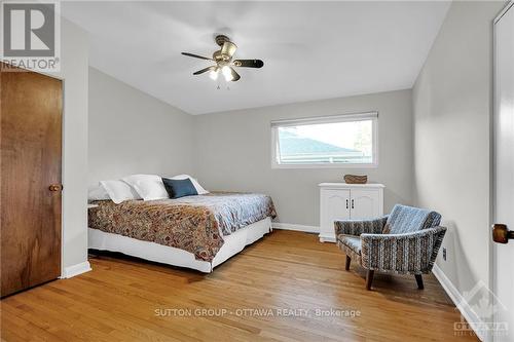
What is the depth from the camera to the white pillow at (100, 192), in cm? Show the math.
Edges: (87, 197), (109, 197)
Real span across the view ≈ 31.1 cm
Apparent span = 109 - 87 = 22 px
Focal length ≈ 240 px
Depth = focal length * real span / apparent span = 240 * 31.1 / 22 = 339.3 cm
